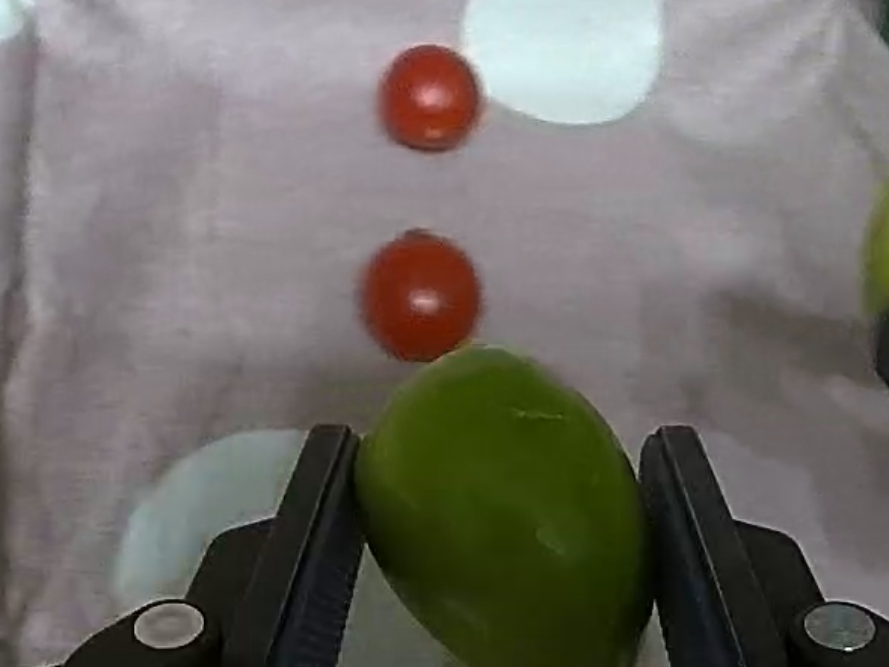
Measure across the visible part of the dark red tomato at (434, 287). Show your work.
Physical size ≈ 2.7 cm
Edges: (369, 329), (473, 264)
Size in the image = √((473 − 369)² + (329 − 264)²) = 123 px
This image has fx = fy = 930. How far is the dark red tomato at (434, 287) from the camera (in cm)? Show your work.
Depth = focal length × physical size / size in the image = 930 × 2.7 / 123 = 20.4 cm
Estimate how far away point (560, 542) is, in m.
0.10
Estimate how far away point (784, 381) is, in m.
0.23
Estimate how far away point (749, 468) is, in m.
0.21
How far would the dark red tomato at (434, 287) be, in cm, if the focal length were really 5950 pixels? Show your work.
Depth = focal length × physical size / size in the image = 5950 × 2.7 / 123 = 130.6 cm
